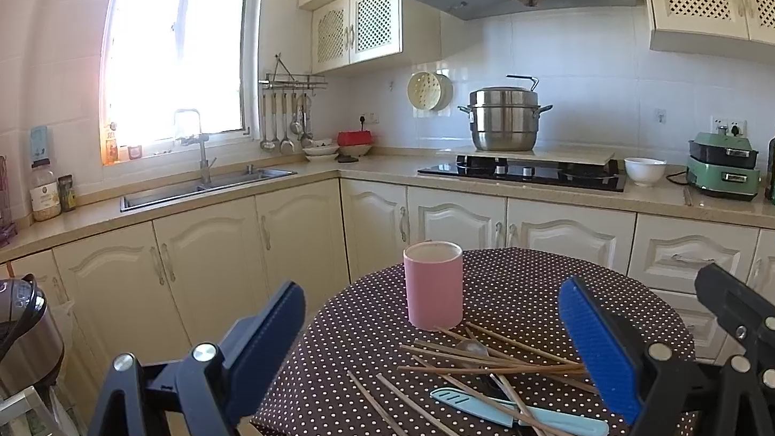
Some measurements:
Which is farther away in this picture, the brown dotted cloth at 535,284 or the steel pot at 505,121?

Looks like the steel pot.

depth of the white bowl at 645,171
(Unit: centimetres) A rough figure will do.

89 centimetres from the camera.

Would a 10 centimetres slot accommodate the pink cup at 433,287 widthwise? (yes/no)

Yes

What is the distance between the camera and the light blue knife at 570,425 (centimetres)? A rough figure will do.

The light blue knife at 570,425 sits about 23 centimetres away.

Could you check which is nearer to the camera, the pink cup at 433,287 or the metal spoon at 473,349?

Looks like the metal spoon.

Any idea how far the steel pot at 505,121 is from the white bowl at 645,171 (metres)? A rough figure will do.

My estimate is 0.55 metres.

